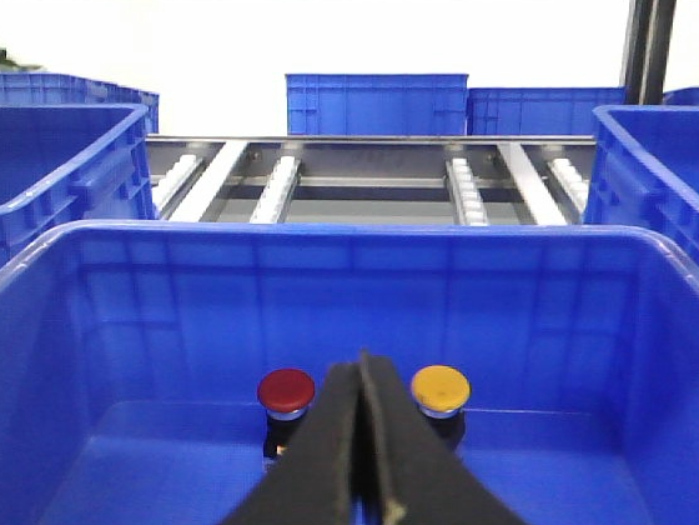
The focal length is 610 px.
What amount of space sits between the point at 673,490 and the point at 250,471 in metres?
0.279

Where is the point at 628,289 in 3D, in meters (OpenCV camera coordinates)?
(0.197, 0.019, 0.439)

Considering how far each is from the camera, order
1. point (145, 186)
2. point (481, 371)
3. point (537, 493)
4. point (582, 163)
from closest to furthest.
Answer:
1. point (537, 493)
2. point (481, 371)
3. point (145, 186)
4. point (582, 163)

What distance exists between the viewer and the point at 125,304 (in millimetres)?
469

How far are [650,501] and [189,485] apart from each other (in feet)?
1.027

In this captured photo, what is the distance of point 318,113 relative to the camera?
1.482 m

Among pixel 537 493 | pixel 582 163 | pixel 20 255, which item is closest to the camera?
pixel 20 255

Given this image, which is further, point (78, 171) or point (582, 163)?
point (582, 163)

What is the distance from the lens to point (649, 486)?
41.8cm

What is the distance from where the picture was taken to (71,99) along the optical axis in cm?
148.1

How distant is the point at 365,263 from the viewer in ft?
1.445

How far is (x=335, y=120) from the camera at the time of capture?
1486 millimetres

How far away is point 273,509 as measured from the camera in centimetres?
7.0

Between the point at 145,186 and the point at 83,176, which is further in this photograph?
the point at 145,186

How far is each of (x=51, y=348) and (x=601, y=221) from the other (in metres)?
0.566

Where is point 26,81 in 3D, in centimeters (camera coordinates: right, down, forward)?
(-76.9, -43.0, 146.0)

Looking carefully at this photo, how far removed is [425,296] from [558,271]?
0.314 feet

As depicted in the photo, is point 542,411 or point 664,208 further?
point 664,208

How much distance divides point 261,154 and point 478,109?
0.917 metres

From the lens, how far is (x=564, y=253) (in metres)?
0.431

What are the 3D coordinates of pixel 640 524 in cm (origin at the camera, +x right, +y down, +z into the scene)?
(19.0, 17.1, 41.3)

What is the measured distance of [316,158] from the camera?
1.113 m

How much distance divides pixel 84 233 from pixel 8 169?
42.9 centimetres
